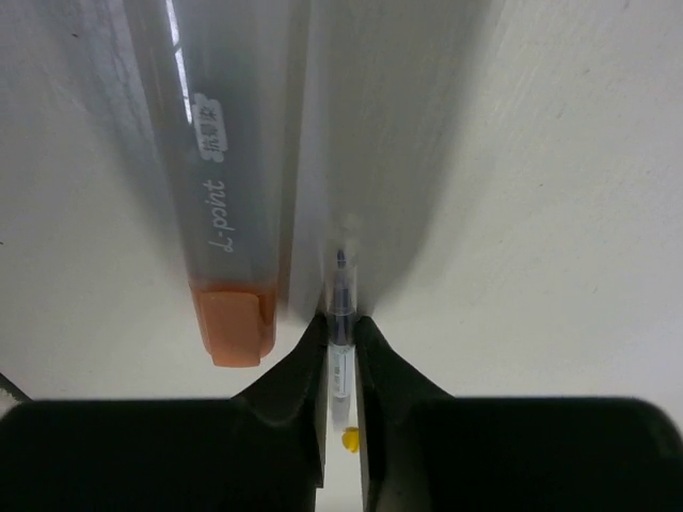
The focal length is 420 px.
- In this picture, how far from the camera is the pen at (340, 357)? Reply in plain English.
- Maybe 15.5 cm.
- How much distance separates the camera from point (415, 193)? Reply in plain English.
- Approximately 10.2 cm.
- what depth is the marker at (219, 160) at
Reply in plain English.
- It's about 7.6 cm away.
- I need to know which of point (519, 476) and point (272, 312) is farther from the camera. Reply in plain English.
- Farther: point (272, 312)
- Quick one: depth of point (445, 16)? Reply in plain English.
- Point (445, 16) sits about 7.0 cm away.
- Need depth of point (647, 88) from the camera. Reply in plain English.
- Close to 8.3 cm.
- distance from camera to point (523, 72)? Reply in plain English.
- Roughly 7.9 cm from the viewpoint.
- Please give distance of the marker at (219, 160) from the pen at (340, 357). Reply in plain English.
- Just about 9.7 cm.
